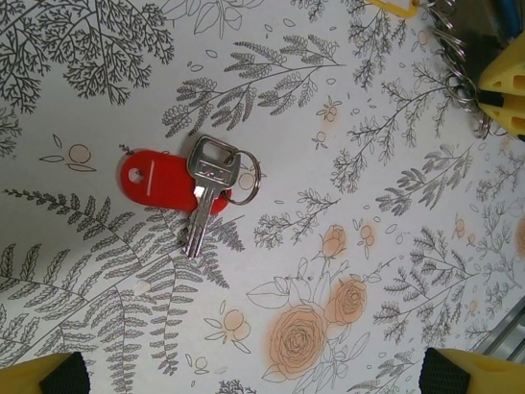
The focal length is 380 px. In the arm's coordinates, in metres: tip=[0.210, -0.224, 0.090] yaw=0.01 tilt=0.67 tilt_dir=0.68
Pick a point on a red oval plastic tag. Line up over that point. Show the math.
Red oval plastic tag: pixel (189, 184)
Where the gripper would land: (158, 304)
Gap right in the image ≈ 0.014 m
Gap up in the image ≈ 0.051 m
Image right, in the arm's axes = (cos(yaw), sin(yaw)) = (cos(0.01), sin(0.01)) = (1.000, 0.010)
Image up, in the arm's axes = (-sin(yaw), cos(yaw)) = (-0.010, 1.000)
Move = gap right · image right + gap up · image up = 0.014 · (1.000, 0.010) + 0.051 · (-0.010, 1.000) = (0.013, 0.051) m
Goal = tip + move = (0.210, -0.224) + (0.013, 0.051) = (0.223, -0.173) m
Length of the move = √(0.013² + 0.051²) = 0.053 m
Already lined up (within 0.02 m)? 0.053 ≥ 0.02, so no
